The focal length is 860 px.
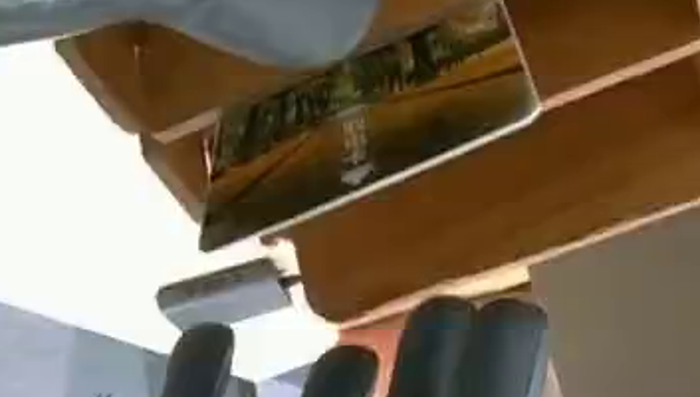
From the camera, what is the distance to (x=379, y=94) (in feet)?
0.458

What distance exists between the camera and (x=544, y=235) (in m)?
0.177

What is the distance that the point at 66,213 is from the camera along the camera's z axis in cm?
39.4

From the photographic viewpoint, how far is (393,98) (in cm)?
13.7

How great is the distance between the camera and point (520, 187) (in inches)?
7.21

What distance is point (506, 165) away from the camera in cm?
18.7

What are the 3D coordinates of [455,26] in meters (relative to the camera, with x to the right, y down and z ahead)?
(0.017, -0.028, 0.144)

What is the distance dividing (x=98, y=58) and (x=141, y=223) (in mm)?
274

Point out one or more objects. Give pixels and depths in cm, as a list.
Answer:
- card (367, 116): 13.7 cm

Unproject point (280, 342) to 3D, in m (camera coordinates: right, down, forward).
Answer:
(-0.049, 0.103, 0.607)

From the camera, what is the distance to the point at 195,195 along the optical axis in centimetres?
17.0

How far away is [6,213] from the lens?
38.1 cm
